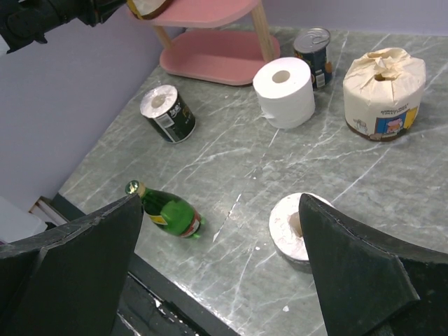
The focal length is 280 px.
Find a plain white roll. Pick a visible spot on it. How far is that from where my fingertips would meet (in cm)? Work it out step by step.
Where the fingertips would meet: pixel (219, 200), depth ≈ 14.9 cm
Plain white roll: pixel (282, 83), depth ≈ 52.8 cm
Forward = object depth − fingertip depth = 52.8 − 14.9 = 37.9 cm
Right of the fingertips ≈ 10.8 cm
Down from the fingertips ≈ -17.8 cm
Total distance = √(forward² + right² + down²) = √(37.9² + 10.8² + (-17.8)²) = 43.2 cm
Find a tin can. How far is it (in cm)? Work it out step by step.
Pixel: (311, 42)
Opposite edges: (311, 29), (314, 88)
Size in the image = √((314 − 311)² + (88 − 29)²) = 59 px
Actual size ≈ 12.1 cm
Depth = focal length × actual size / size in the image = 280 × 12.1 / 59 = 57.4 cm
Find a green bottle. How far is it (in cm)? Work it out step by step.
Pixel: (170, 211)
Opposite edges: (154, 223), (169, 193)
Size in the image = √((169 − 154)² + (223 − 193)²) = 34 px
Actual size ≈ 5.7 cm
Depth = focal length × actual size / size in the image = 280 × 5.7 / 34 = 46.9 cm
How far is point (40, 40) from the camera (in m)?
0.50
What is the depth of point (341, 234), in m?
0.09
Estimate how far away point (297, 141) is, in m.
0.57
